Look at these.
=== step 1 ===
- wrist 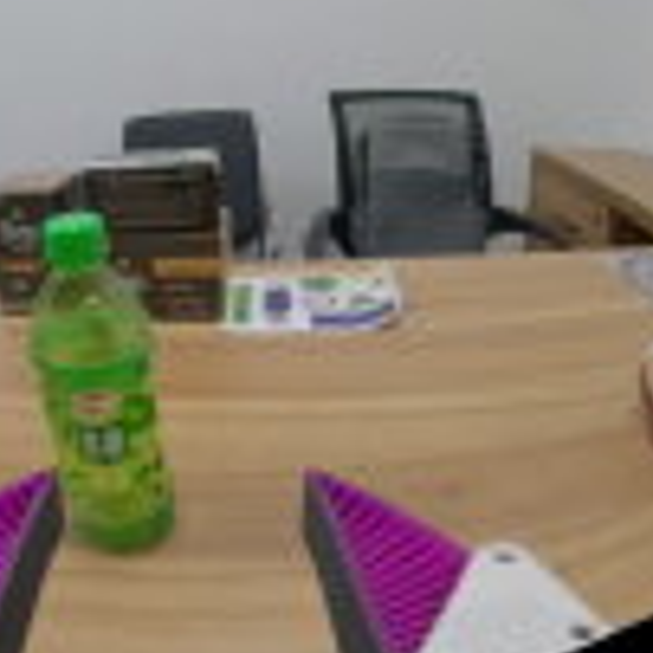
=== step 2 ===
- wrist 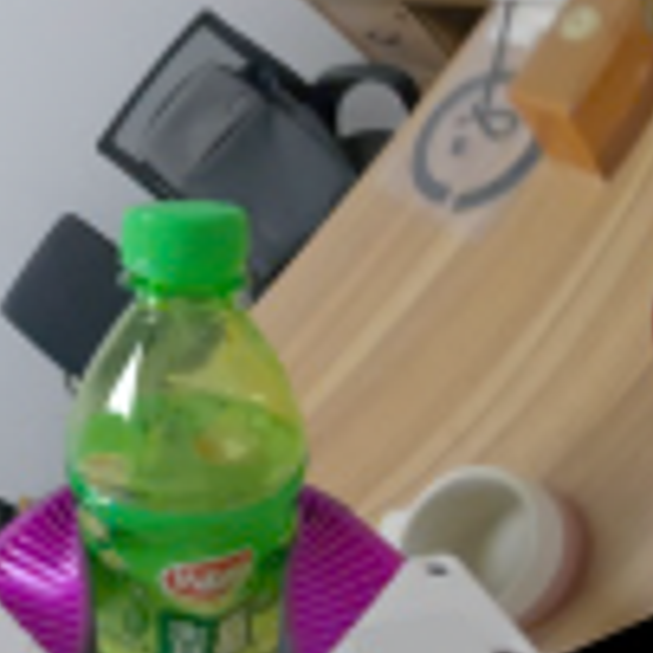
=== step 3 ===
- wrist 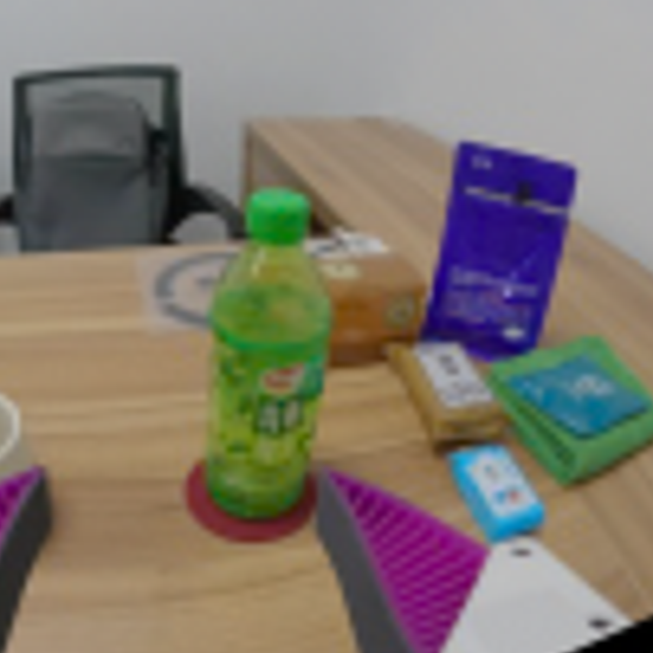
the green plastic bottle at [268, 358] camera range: 29 centimeters.
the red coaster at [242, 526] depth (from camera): 34 centimeters.
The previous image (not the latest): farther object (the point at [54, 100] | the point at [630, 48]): The point at [54, 100].
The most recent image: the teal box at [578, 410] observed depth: 43 centimeters.
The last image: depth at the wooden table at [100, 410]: 42 centimeters.
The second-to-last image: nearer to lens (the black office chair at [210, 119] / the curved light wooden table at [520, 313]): The curved light wooden table.
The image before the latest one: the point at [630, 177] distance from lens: 34 centimeters.
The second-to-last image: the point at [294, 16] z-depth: 146 centimeters.
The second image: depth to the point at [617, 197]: 35 centimeters.
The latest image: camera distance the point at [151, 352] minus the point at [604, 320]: -14 centimeters.
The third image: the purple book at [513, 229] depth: 50 centimeters.
